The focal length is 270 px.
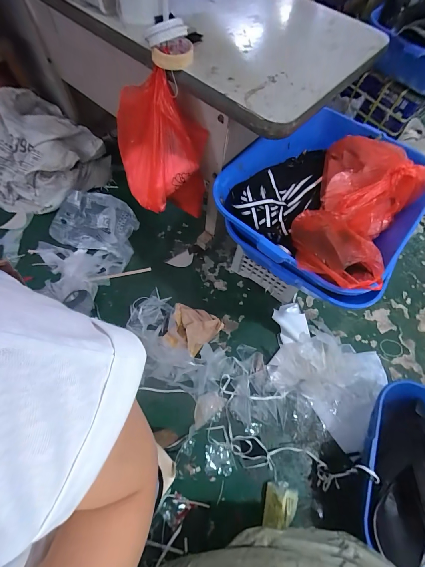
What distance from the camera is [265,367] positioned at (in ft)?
3.397

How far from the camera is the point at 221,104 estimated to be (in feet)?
1.903

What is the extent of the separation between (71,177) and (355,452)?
4.879ft

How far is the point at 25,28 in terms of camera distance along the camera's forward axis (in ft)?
2.718

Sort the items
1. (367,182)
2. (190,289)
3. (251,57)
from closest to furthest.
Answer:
(251,57), (367,182), (190,289)

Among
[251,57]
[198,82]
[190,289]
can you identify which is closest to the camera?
[198,82]

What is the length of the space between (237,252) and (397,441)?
0.825 m

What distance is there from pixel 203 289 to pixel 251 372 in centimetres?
38.8

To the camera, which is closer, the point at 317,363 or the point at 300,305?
the point at 317,363

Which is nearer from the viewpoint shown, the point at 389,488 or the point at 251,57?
the point at 251,57

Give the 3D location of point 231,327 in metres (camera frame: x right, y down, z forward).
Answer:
(0.078, 0.180, 1.116)

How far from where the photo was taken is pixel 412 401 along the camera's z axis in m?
0.876

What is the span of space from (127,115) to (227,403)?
93.8 cm

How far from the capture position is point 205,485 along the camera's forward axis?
2.866 feet

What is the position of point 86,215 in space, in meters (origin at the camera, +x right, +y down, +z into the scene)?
(-0.548, -0.296, 1.178)

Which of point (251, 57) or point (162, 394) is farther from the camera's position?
point (162, 394)

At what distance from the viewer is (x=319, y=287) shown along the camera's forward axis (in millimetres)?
748

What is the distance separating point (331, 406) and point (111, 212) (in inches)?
46.08

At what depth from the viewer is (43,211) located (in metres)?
1.163

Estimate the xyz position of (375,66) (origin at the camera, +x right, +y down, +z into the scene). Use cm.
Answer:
(68.9, -91.5, 114.4)

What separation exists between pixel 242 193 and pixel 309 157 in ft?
0.835

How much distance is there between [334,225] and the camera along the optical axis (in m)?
0.666

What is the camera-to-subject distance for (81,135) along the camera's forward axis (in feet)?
3.621
